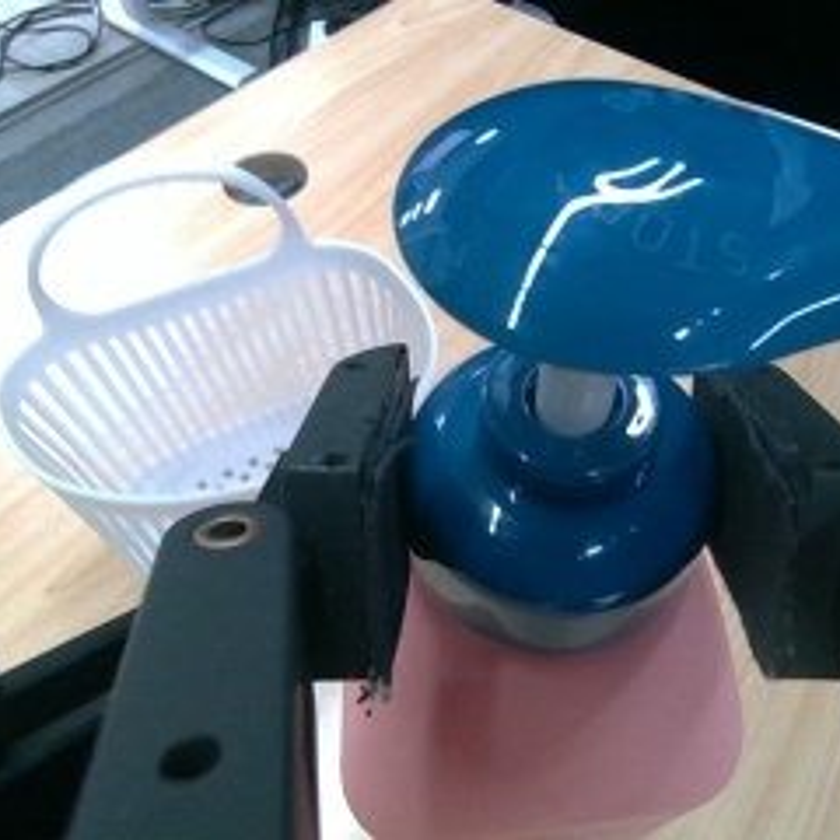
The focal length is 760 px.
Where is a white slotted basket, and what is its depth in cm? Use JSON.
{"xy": [162, 390], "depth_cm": 29.3}
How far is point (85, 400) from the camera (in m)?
0.275
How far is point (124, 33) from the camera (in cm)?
173.7
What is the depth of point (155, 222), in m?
0.426
